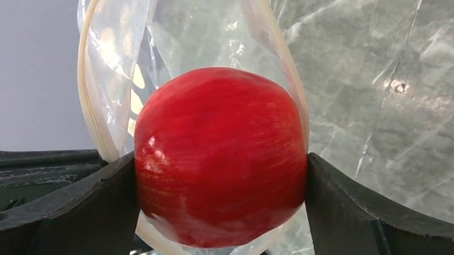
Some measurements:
### Any idea how wide the red apple located at (221,154) is?
approximately 2.6 in

### Estimate depth: the red apple located at (221,154).
approximately 4.5 in

